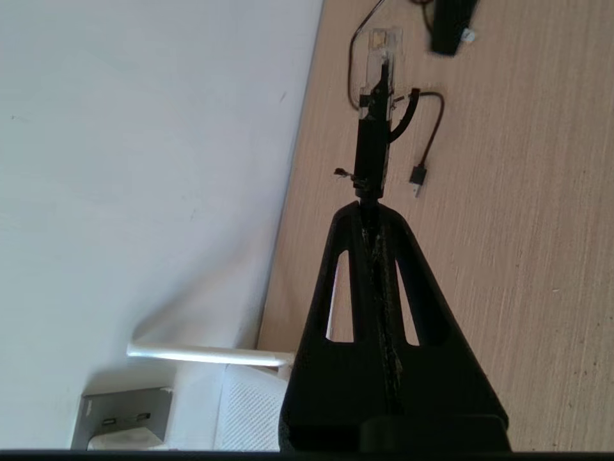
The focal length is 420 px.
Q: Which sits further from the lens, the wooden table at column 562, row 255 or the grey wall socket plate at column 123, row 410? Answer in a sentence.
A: Of the grey wall socket plate at column 123, row 410 and the wooden table at column 562, row 255, the camera is farther from the grey wall socket plate.
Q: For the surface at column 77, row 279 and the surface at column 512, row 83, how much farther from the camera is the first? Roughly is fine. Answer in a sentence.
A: The surface at column 77, row 279 sits deeper in the scene than the surface at column 512, row 83, by 51 millimetres.
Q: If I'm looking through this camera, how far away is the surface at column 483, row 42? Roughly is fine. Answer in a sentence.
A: The range from the camera to the surface at column 483, row 42 is 359 millimetres.
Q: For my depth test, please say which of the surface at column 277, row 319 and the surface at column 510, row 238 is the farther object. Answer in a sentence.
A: Of the surface at column 277, row 319 and the surface at column 510, row 238, the one sitting further away is the surface at column 277, row 319.
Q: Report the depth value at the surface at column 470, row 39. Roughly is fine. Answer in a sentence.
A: The surface at column 470, row 39 appears at a camera distance of 368 millimetres.
